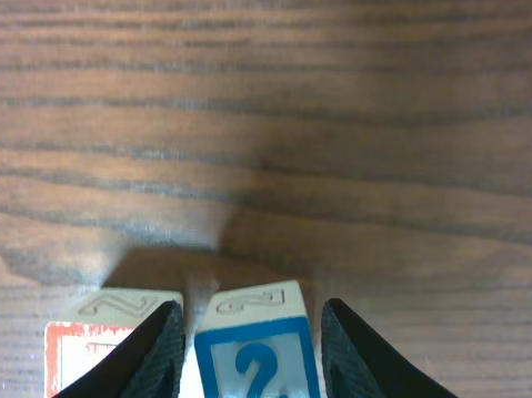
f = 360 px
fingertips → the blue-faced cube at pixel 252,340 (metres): 0.008
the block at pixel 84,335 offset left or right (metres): 0.042 to the left
